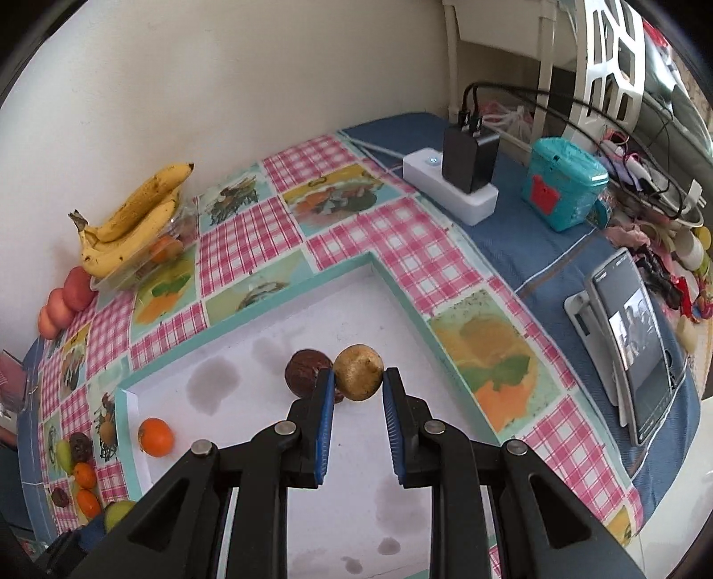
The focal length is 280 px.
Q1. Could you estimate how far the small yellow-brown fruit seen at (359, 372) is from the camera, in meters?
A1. 0.111 meters

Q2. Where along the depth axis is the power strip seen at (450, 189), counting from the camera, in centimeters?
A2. 25.2 centimeters

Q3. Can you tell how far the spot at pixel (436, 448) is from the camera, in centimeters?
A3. 6.8 centimeters

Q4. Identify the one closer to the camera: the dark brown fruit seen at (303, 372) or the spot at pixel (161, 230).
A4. the dark brown fruit seen at (303, 372)

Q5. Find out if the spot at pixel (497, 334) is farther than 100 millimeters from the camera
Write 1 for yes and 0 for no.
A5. 1

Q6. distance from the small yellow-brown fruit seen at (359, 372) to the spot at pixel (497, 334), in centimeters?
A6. 14.2 centimeters

